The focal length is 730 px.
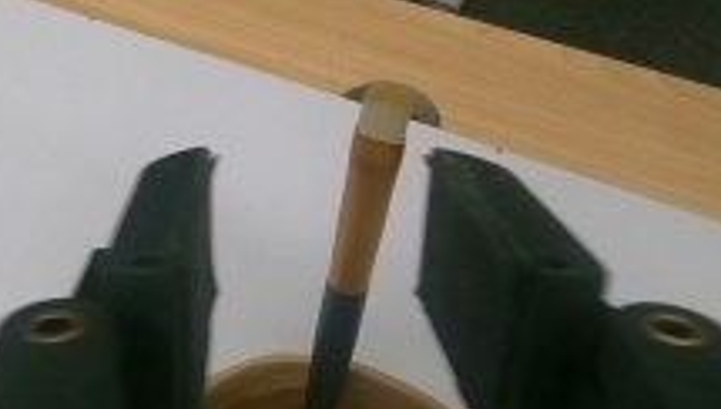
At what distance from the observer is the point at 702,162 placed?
0.346 meters

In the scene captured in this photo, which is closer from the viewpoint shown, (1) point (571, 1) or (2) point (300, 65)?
(2) point (300, 65)

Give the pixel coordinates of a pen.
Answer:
[350,303]

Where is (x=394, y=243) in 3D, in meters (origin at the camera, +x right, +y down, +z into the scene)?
(0.012, 0.014, 0.278)

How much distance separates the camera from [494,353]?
0.082 m

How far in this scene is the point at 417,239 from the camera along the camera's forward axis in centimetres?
27.9

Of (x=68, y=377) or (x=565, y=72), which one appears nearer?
(x=68, y=377)

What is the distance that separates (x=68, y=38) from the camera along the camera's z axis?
33.1cm

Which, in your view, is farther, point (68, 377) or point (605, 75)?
point (605, 75)

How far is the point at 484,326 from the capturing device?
0.277ft

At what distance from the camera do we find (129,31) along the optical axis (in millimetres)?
337

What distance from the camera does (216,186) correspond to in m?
0.287

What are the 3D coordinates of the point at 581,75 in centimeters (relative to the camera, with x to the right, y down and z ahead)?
(10.7, -6.4, 37.4)

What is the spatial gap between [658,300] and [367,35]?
0.622 ft

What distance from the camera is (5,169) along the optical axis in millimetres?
283

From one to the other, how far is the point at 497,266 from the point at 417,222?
20.4cm

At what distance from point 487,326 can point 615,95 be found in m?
0.309

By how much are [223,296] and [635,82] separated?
234 millimetres
